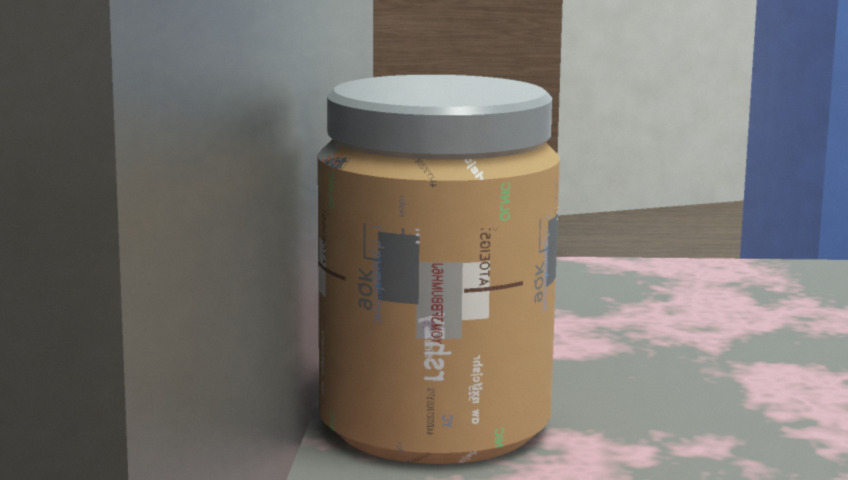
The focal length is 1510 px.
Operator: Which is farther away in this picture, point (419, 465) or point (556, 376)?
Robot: Point (556, 376).
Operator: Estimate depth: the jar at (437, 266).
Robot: 429 mm.
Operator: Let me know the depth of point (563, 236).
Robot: 3531 mm.
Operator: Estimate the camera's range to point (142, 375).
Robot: 269 mm.
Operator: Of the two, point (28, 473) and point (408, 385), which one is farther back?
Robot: Point (408, 385).
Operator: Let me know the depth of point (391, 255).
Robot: 431 mm.
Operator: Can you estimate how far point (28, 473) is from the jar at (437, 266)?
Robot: 185 mm.
